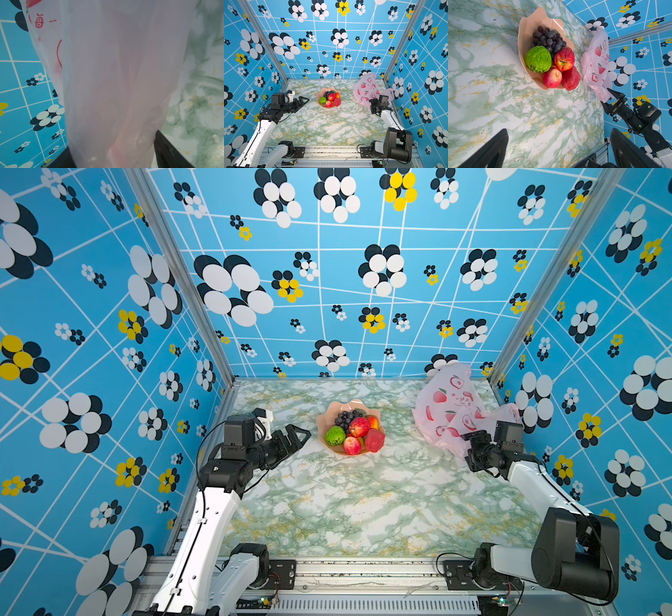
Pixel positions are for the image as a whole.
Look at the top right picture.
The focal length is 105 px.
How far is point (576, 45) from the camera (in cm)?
59.3
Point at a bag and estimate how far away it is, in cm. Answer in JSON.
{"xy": [605, 96], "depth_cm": 55.6}
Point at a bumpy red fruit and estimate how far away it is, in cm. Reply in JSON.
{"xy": [571, 78], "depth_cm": 34.4}
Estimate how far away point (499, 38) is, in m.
0.288
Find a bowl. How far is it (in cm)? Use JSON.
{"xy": [532, 24], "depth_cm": 33.2}
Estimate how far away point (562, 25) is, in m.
0.403
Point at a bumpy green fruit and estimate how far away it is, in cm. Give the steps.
Position in the image: (538, 58)
Edges: (535, 46), (541, 72)
Size in the image = √((541 − 535)² + (72 − 46)²) = 27 px
Real size ≈ 6.8 cm
Depth = focal length × real size / size in the image = 105 × 6.8 / 27 = 26.4 cm
